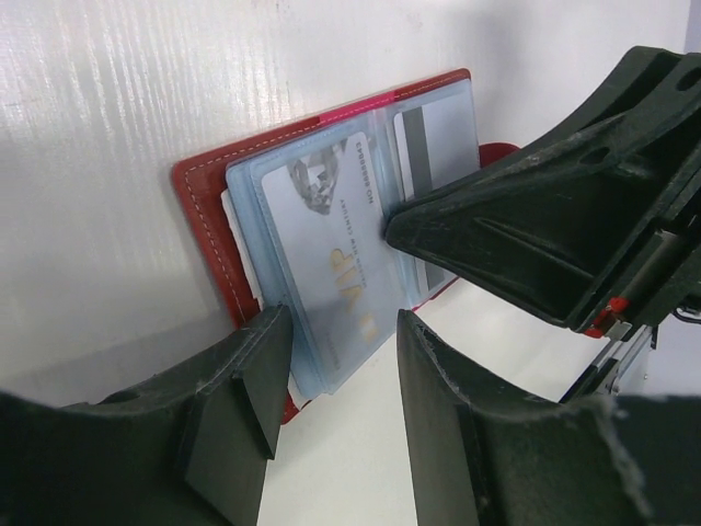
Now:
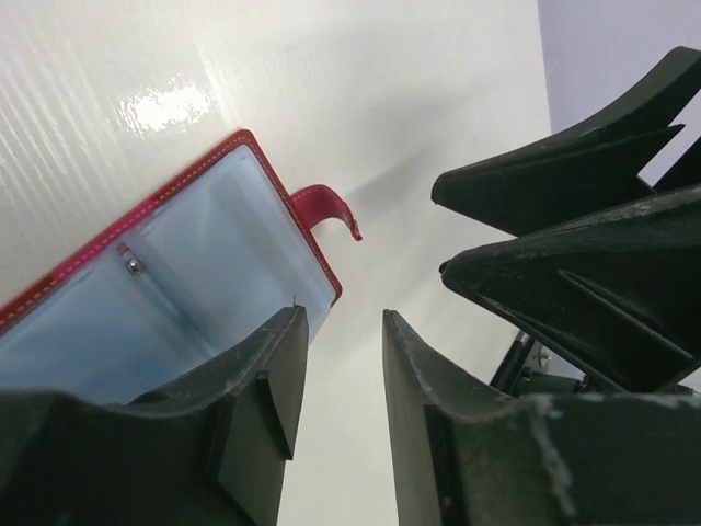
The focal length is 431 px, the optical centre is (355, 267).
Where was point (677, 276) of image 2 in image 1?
moved
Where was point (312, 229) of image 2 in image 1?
hidden
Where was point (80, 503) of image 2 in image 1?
on the gripper
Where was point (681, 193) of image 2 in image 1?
moved
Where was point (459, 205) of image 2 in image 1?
moved
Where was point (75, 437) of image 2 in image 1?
on the gripper
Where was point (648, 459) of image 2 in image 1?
on the gripper
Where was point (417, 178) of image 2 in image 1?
hidden
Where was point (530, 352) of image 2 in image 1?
[604, 381]
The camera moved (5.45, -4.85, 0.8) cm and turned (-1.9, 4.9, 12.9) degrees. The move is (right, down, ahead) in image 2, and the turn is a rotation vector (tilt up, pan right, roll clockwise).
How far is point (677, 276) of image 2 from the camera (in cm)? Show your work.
In image 1: it moved, so can't triangulate
Depth ≈ 13.2 cm
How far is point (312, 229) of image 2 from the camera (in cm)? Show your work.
In image 1: hidden, so can't triangulate
Depth ≈ 23.1 cm
